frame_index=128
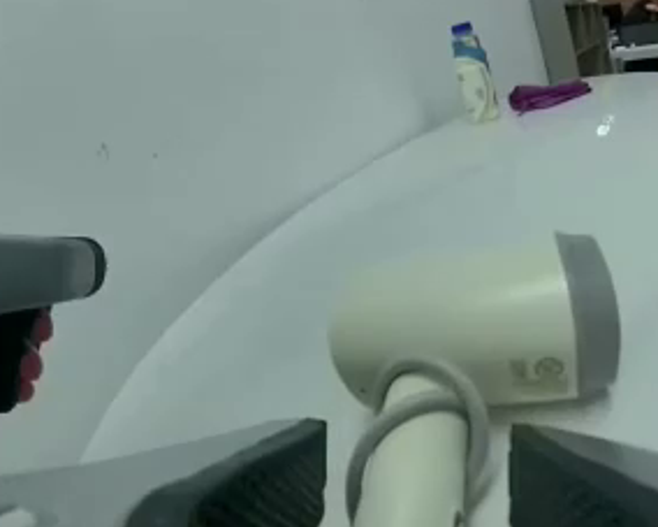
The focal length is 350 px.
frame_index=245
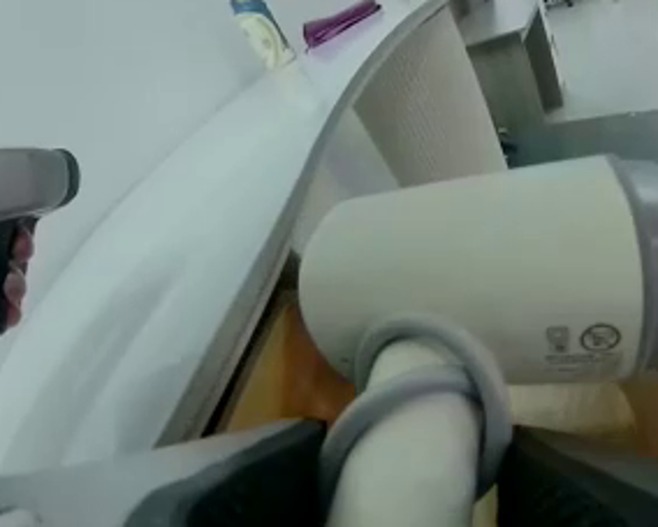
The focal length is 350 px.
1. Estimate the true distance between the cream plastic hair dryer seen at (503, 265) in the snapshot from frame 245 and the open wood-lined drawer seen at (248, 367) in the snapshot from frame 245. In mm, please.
Around 264 millimetres.
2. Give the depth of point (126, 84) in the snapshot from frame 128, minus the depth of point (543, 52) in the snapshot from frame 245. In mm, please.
-1010 millimetres.
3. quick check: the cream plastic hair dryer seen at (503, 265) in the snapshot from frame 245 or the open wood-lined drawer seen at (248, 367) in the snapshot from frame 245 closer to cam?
The cream plastic hair dryer.
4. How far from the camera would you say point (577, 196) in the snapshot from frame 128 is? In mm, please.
Around 266 millimetres.
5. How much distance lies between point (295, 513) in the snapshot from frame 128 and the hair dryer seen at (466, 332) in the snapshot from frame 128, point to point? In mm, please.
Around 82 millimetres.
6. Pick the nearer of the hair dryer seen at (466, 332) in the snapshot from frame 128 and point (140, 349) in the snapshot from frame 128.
The hair dryer seen at (466, 332) in the snapshot from frame 128.
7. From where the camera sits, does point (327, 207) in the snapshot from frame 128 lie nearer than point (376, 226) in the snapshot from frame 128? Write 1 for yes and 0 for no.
0
